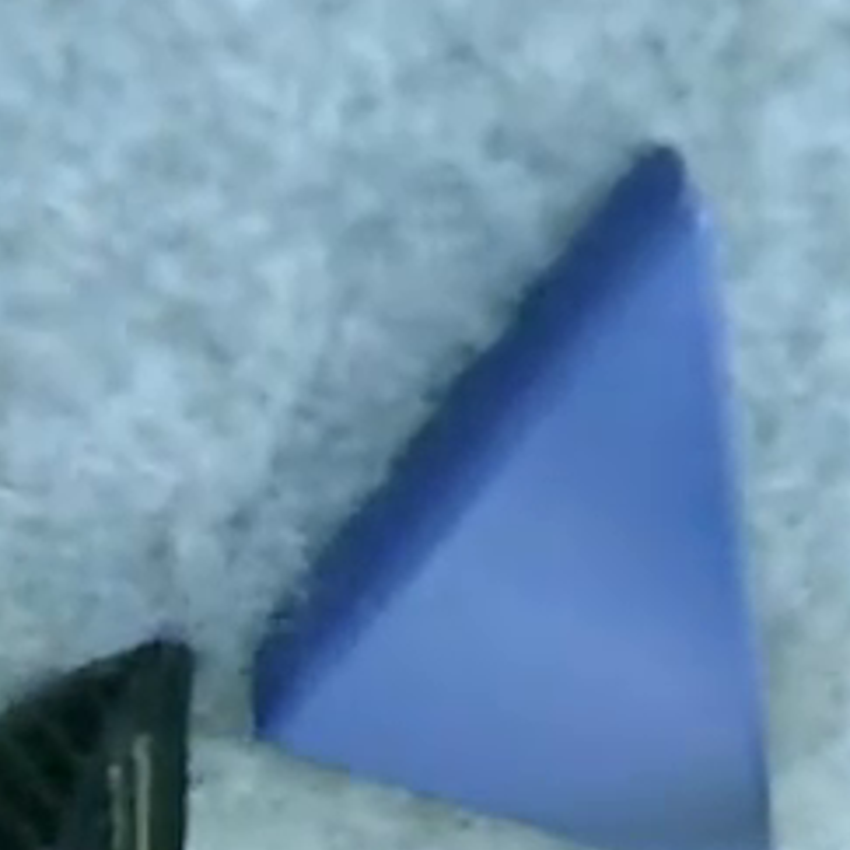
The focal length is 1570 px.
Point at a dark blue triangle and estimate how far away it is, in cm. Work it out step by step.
Position in the image: (557, 533)
Edges: (328, 544), (743, 521)
Apparent size = √((743 − 328)² + (544 − 521)²) = 416 px
Real size ≈ 2.7 cm
Distance = focal length × real size ÷ apparent size = 1570 × 2.7 ÷ 416 = 10.2 cm
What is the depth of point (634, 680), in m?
0.109
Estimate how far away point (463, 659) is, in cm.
10.5
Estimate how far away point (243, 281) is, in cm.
9.3
